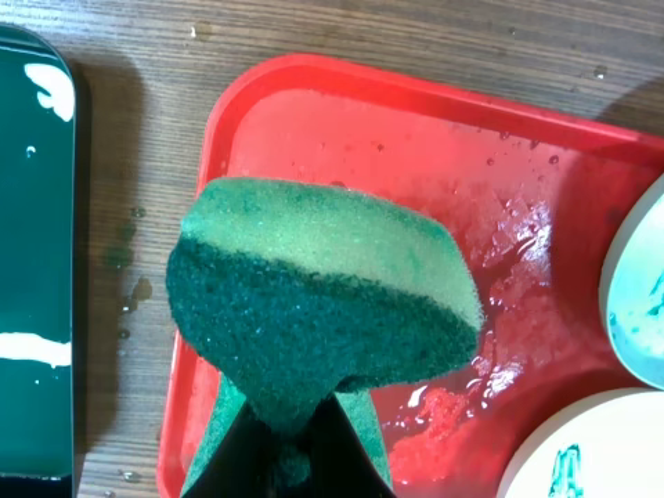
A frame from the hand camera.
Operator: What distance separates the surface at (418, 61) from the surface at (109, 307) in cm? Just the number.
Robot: 21.6
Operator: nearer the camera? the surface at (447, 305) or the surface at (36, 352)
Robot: surface at (447, 305)
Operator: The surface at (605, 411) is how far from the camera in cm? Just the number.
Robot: 31.6
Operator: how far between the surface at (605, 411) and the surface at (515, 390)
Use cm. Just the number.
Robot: 6.5
